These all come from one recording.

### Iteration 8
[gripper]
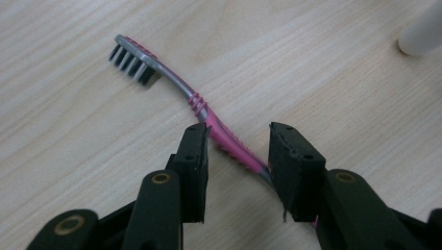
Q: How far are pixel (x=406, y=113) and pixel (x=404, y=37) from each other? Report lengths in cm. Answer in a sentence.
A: My estimate is 4.2 centimeters.

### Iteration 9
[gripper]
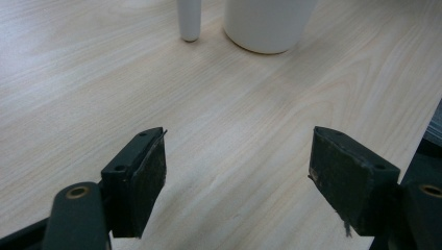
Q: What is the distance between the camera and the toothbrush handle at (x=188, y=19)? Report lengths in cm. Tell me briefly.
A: About 17.1 centimeters.
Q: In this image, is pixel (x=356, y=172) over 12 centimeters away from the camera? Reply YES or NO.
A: NO
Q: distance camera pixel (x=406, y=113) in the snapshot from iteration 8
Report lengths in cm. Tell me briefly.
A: 12.5 centimeters, roughly.
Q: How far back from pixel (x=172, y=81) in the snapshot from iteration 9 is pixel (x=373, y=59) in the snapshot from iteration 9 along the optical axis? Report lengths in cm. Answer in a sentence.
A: It's 4.3 centimeters deeper.
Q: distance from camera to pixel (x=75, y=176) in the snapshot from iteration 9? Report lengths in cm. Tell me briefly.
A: Roughly 12.0 centimeters from the viewpoint.
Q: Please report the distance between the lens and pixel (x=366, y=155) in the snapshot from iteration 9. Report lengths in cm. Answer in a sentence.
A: It's roughly 7.1 centimeters from the lens.
